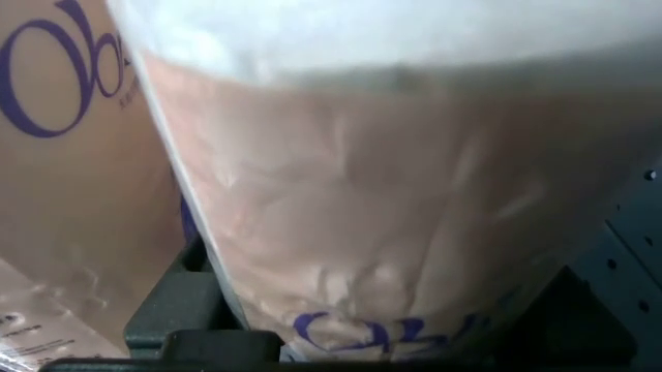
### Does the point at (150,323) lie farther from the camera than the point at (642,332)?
no

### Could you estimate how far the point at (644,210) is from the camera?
roughly 176 mm

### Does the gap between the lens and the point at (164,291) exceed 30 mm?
yes

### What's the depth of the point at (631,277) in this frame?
roughly 172 mm

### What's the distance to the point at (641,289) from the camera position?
roughly 167 mm

